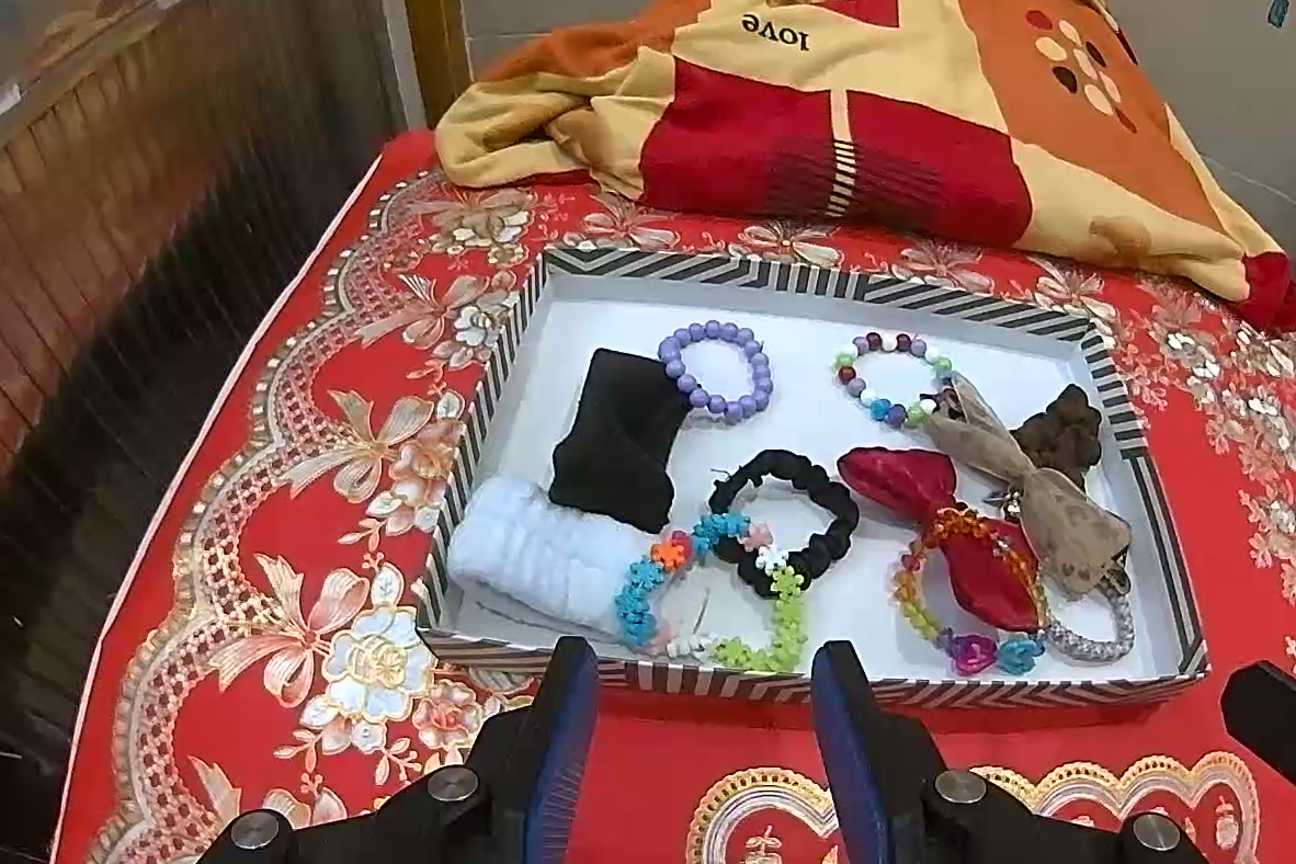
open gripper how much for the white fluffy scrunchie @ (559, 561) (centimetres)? 4.0 cm
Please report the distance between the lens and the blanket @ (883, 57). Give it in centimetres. 43.0 cm
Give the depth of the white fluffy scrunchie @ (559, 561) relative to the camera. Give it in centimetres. 24.1 cm
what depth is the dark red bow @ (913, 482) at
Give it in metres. 0.286 m
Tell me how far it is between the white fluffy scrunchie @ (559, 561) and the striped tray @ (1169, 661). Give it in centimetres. 27.4 cm
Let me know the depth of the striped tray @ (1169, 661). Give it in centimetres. 25.4 cm
